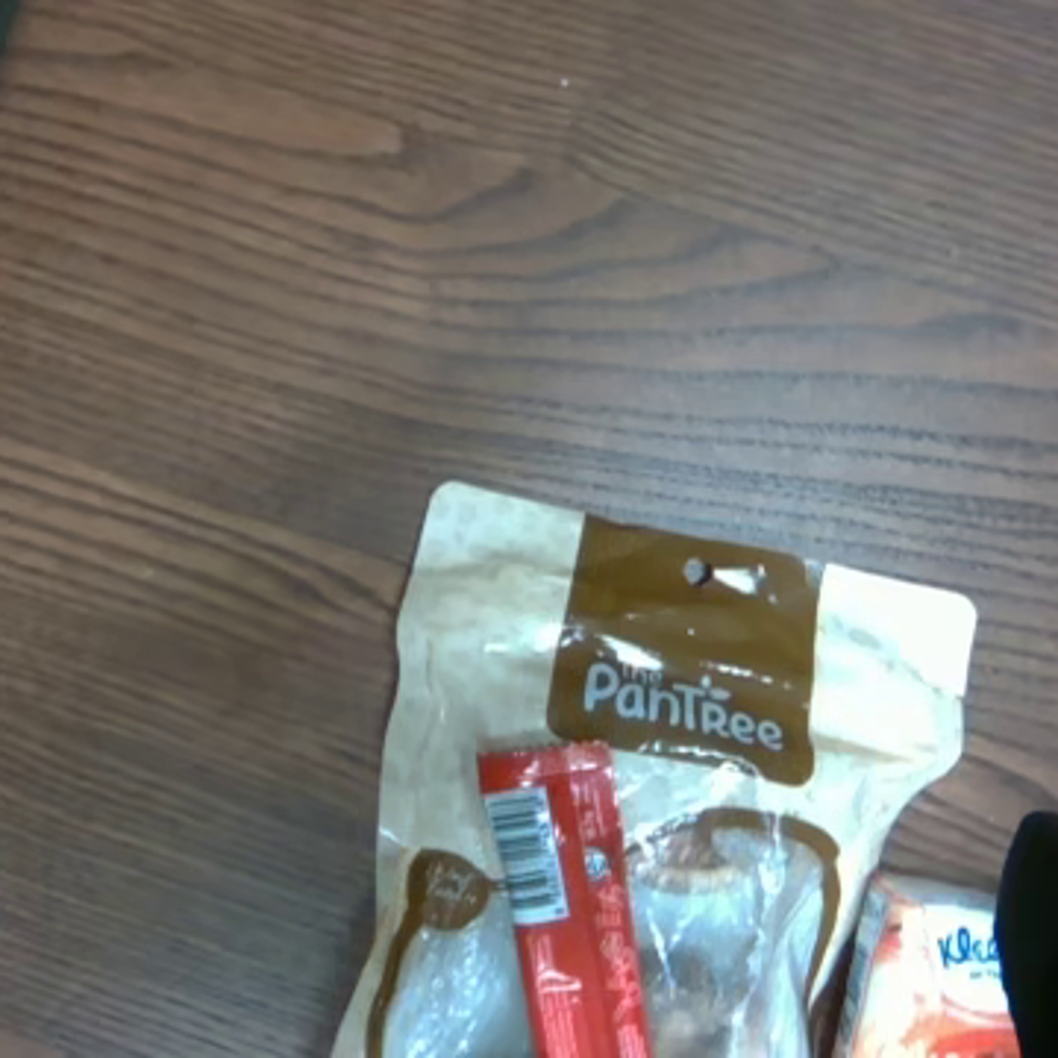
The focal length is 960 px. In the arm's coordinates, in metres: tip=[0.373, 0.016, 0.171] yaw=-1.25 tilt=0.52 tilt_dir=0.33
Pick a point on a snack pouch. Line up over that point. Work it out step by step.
Snack pouch: at (759, 671)
Spot straight below the gripper: (479, 698)
Error right in the image ≈ 0.075 m
Error up in the image ≈ 0.007 m
Image right, in the arm's axes = (cos(yaw), sin(yaw)) = (cos(-1.25), sin(-1.25)) = (0.315, -0.949)
Image up, in the arm's axes = (-sin(yaw), cos(yaw)) = (0.949, 0.315)
Move = error right × image right + error up × image up = 0.075 × (0.315, -0.949) + 0.007 × (0.949, 0.315) = (0.030, -0.069) m
New position = tip + move = (0.373, 0.016) + (0.030, -0.069) = (0.403, -0.053) m
Length of the move = √(0.030² + (-0.069)²) = 0.075 m
Lined up to begin with (within 0.02 m)? 0.075 ≥ 0.02, so no
